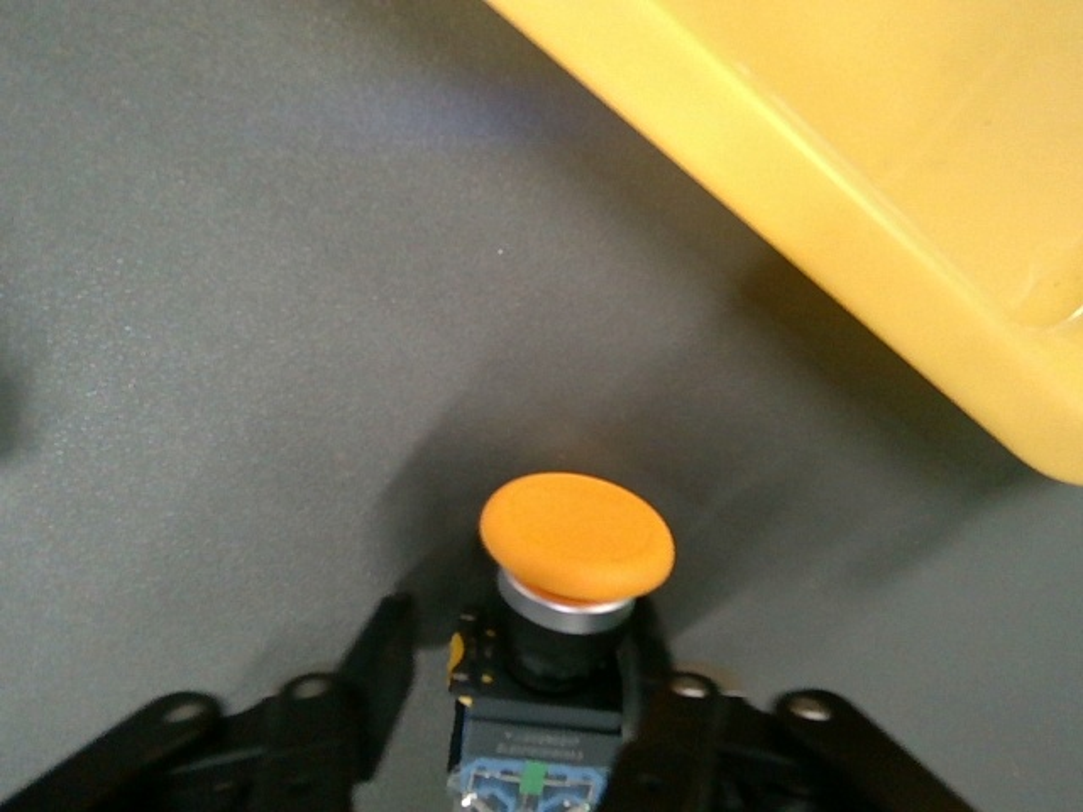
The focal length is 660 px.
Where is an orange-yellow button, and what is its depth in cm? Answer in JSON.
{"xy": [577, 537], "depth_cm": 11.9}
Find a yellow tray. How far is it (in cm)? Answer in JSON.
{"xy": [897, 139], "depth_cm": 12.8}
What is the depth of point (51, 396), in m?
0.13
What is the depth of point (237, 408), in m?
0.14
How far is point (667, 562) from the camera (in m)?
0.12
